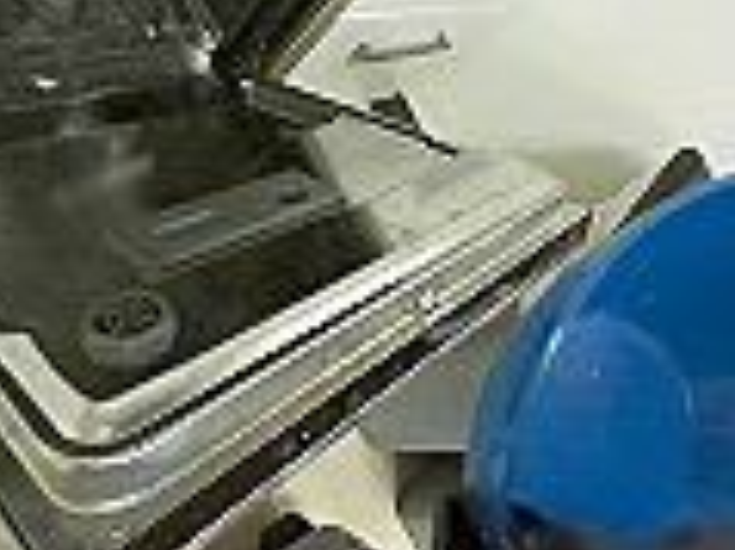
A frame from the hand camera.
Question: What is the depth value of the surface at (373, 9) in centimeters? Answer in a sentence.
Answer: The camera sees the surface at (373, 9) at a depth of 86.0 cm.

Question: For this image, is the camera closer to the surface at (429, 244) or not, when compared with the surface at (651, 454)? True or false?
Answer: false

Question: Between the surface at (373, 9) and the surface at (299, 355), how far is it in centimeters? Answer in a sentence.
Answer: Between the surface at (299, 355) and the surface at (373, 9), the distance is 67.6 cm.

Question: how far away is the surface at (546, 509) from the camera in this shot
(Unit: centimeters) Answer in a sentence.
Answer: Measured from the camera, the surface at (546, 509) is 18.0 cm away.

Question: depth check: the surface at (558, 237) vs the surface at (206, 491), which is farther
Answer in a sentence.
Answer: Of the surface at (558, 237) and the surface at (206, 491), the camera is farther from the surface at (558, 237).

